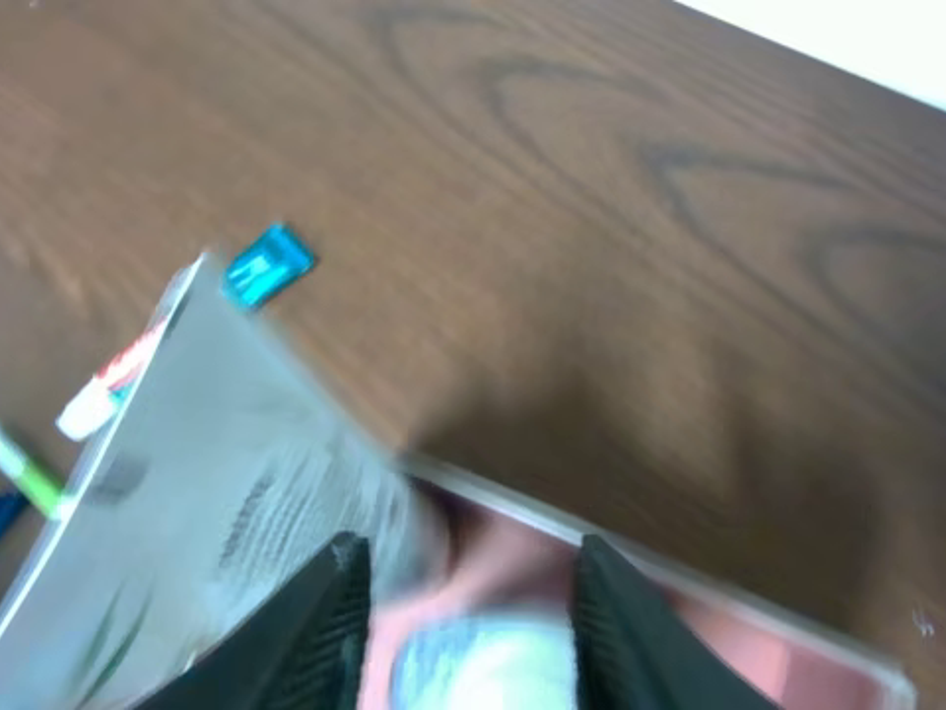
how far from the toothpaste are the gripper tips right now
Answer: Roughly 28.5 cm
